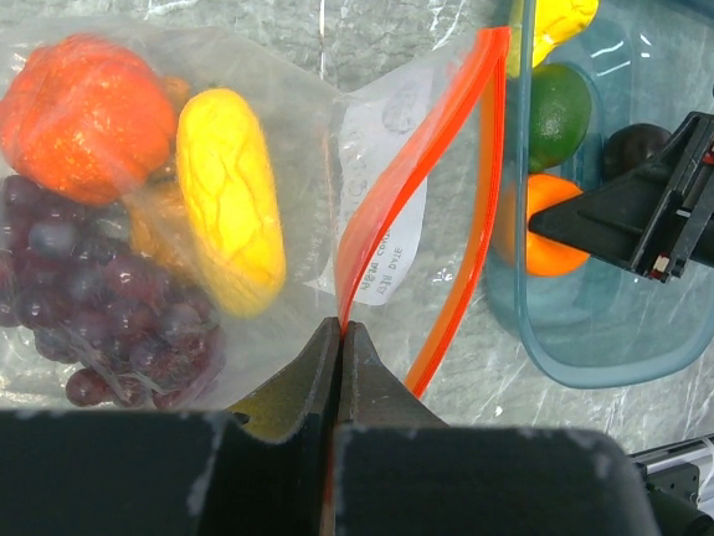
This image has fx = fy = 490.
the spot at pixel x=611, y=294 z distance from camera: 0.477 m
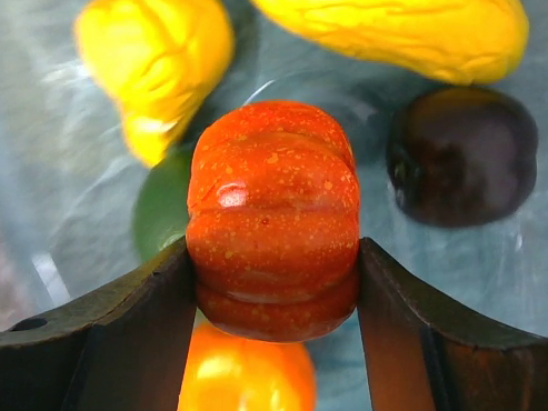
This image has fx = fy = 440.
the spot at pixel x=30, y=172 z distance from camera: 0.264 m
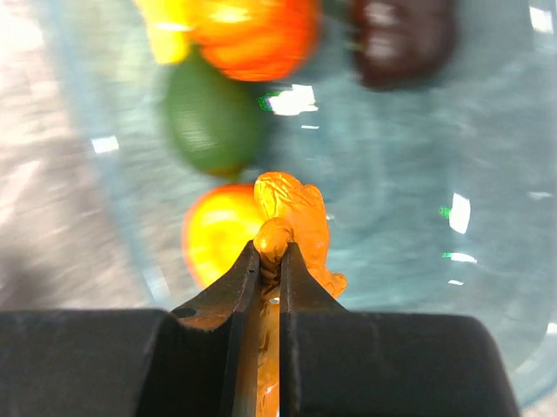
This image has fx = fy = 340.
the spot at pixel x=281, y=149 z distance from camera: 0.258 m
